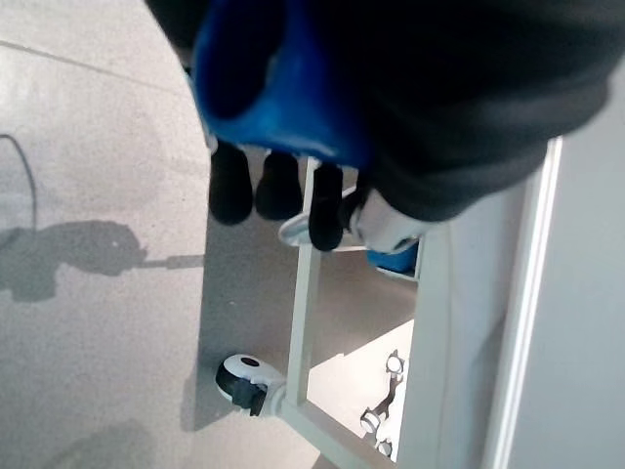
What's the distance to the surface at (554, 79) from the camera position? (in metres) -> 0.047 m
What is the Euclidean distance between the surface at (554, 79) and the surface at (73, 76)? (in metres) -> 0.574 m
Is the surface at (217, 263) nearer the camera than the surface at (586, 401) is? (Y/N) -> N
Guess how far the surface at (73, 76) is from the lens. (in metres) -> 0.426 m
